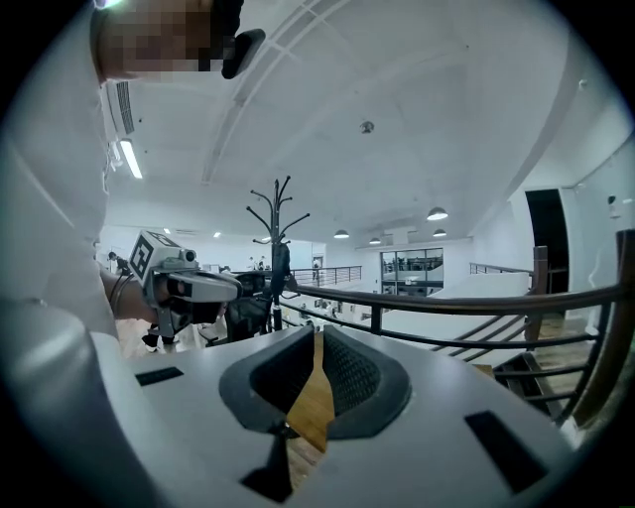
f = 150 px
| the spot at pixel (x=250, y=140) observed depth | 236.8 cm |
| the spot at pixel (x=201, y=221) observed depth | 340.0 cm |
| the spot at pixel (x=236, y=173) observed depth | 330.2 cm |
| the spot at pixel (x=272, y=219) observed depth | 86.8 cm |
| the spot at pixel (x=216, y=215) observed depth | 360.9 cm |
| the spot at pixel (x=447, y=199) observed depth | 398.8 cm |
